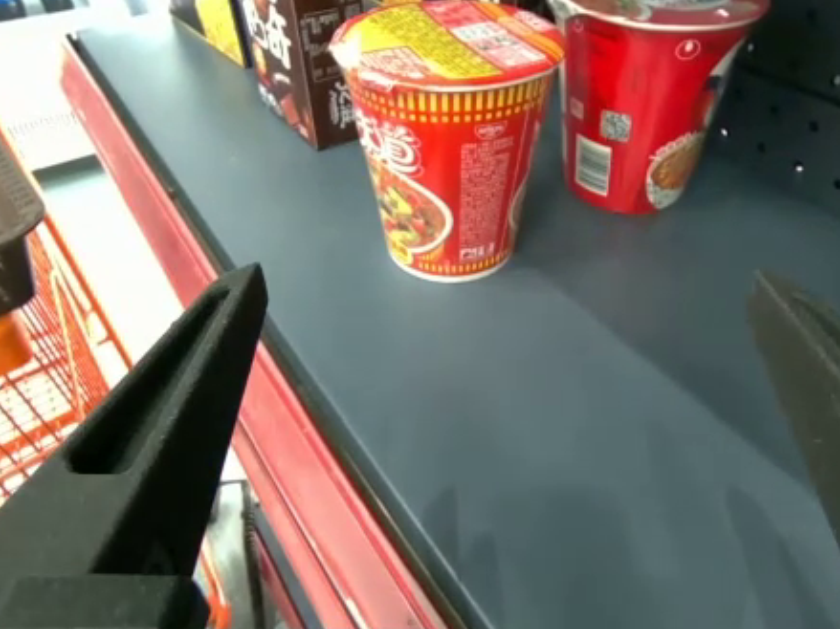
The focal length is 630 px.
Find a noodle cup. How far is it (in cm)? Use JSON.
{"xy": [450, 60], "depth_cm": 25.1}
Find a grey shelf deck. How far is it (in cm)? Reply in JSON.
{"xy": [555, 423], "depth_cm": 25.5}
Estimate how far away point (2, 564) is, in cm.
6.6
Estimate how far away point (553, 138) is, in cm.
41.7
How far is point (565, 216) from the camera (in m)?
0.355
